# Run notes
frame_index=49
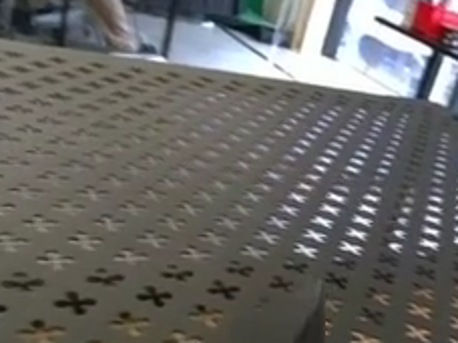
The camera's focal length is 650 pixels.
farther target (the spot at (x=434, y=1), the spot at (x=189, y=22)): the spot at (x=189, y=22)
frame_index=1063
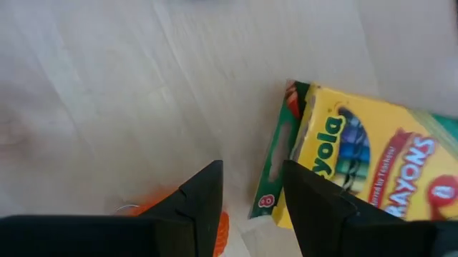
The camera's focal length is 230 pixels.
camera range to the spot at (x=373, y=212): 6.0 centimetres
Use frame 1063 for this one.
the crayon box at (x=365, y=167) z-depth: 11.1 centimetres
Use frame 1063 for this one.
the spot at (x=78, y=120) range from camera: 10.6 centimetres
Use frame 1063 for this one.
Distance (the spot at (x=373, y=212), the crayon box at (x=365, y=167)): 5.8 centimetres
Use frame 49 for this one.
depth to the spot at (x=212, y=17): 468.3 centimetres
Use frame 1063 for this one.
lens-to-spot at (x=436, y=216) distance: 11.9 centimetres
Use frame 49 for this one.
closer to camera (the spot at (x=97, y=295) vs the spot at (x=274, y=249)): the spot at (x=97, y=295)
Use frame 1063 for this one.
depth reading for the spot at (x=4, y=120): 10.4 centimetres
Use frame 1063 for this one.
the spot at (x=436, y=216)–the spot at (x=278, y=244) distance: 8.3 centimetres
